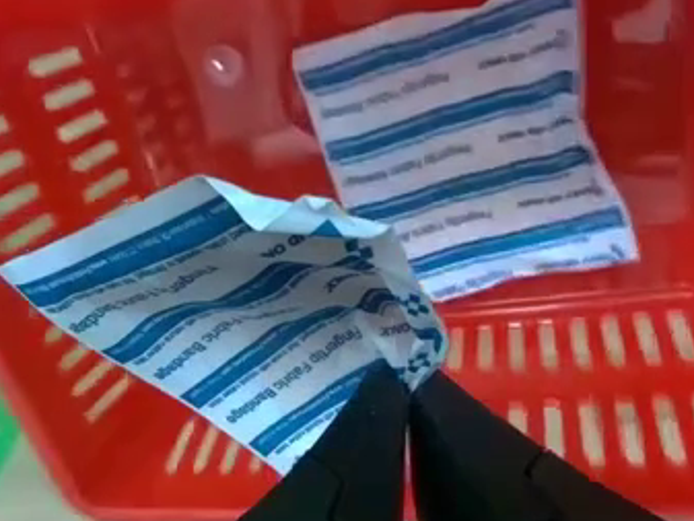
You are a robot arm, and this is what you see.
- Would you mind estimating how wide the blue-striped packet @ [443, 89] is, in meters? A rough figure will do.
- Approximately 0.05 meters.
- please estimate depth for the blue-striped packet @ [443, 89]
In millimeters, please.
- Approximately 135 millimeters.
